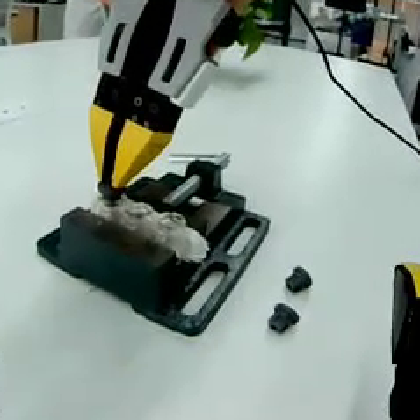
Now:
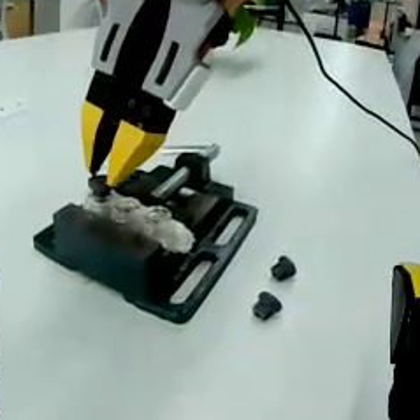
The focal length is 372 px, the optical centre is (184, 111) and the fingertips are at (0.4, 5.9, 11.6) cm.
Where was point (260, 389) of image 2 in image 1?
[275, 402]
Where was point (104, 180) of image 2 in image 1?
[112, 183]
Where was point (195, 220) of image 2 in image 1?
[208, 229]
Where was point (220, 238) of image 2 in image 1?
[232, 248]
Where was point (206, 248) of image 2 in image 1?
[218, 258]
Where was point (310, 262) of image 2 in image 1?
[322, 272]
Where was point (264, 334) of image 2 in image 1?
[278, 346]
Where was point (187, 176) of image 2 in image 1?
[198, 184]
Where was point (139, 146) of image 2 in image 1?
[146, 146]
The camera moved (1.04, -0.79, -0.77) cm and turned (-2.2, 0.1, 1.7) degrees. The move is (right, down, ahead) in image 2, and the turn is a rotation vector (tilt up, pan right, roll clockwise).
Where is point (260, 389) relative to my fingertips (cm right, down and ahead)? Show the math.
In image 1: (275, 402)
Lens distortion: too large to triangulate
Depth by eye ≈ 16.5 cm
Right of the camera ≈ 4.3 cm
Down from the camera ≈ 15.8 cm
From the fingertips = (right, down, depth) − fingertips = (4.3, 15.8, 16.5) − (0.4, 5.9, 11.6) = (3.9, 9.9, 4.9) cm
Between the fingers? no
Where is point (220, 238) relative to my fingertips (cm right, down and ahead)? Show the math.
In image 1: (232, 248)
Lens distortion: too large to triangulate
Depth by eye ≈ 29.8 cm
Right of the camera ≈ 3.0 cm
Down from the camera ≈ 10.6 cm
From the fingertips = (right, down, depth) − fingertips = (3.0, 10.6, 29.8) − (0.4, 5.9, 11.6) = (2.6, 4.7, 18.2) cm
Between the fingers? no
